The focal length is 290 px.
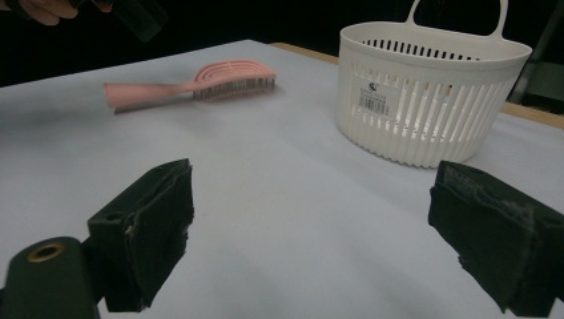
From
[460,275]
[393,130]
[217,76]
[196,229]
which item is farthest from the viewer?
[217,76]

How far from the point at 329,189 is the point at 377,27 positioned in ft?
0.676

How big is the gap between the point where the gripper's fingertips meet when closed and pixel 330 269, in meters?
0.096

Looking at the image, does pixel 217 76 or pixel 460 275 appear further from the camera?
pixel 217 76

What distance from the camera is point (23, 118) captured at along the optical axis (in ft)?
1.181

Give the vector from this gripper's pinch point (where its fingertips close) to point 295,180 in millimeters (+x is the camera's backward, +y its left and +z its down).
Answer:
(-143, -4, 12)

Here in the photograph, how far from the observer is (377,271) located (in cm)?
18.0

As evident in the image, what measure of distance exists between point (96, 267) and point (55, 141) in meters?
0.331

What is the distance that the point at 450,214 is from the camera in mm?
86

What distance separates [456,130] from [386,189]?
0.076 metres

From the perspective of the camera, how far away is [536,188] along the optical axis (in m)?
0.243

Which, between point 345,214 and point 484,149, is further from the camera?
point 484,149

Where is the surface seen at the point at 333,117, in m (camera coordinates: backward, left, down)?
(-0.353, -0.063, -0.051)

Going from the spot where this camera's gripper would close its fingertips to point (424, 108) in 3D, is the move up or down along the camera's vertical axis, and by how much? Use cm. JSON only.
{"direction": "up", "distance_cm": 4.7}

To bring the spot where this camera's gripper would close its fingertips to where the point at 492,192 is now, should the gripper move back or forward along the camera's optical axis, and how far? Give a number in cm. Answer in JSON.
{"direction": "back", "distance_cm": 4.0}

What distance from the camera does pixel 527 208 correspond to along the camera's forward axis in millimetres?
64

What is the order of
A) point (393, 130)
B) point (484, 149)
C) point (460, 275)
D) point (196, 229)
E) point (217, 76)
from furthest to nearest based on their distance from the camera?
point (217, 76), point (484, 149), point (393, 130), point (196, 229), point (460, 275)

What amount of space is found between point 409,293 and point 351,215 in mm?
66

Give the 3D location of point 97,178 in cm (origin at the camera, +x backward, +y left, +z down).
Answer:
(-26.0, 16.6, 1.8)

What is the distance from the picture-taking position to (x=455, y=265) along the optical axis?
0.183 metres

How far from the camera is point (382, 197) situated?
23.6 centimetres

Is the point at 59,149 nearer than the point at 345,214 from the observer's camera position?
No

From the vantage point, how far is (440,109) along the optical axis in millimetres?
229

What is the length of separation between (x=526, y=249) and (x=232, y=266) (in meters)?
0.157

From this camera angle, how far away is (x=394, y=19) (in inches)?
57.51

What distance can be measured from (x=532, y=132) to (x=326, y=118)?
0.230 metres

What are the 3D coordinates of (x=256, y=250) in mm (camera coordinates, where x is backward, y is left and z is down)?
(-194, 17, 62)
